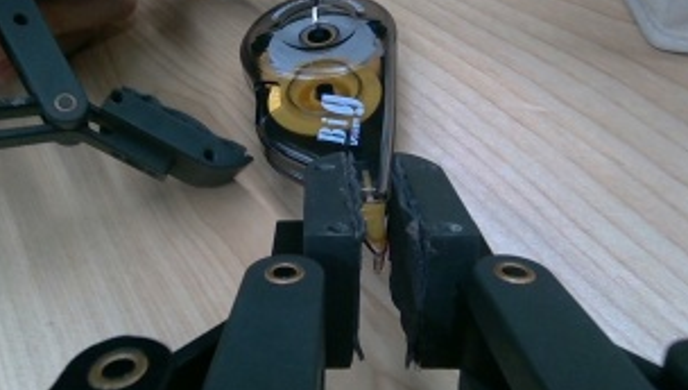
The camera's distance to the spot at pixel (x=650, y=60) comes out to 140 mm.
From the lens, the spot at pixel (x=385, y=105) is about 109 mm away.
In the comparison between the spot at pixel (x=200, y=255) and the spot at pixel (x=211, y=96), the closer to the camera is the spot at pixel (x=200, y=255).
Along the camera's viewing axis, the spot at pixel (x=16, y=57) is 112 mm out.
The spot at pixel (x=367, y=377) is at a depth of 114 mm.
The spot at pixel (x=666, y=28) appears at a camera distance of 133 mm.
